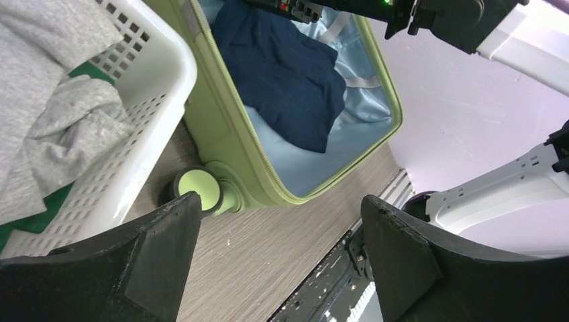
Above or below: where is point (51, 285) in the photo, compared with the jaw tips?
Below.
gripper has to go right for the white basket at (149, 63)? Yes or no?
No.
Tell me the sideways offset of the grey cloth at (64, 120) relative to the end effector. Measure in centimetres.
15.5 cm to the left.
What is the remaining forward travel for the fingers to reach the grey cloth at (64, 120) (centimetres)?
About 7.2 cm.
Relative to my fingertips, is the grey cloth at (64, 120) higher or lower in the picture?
Higher.
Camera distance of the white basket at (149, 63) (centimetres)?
About 26.7 cm.
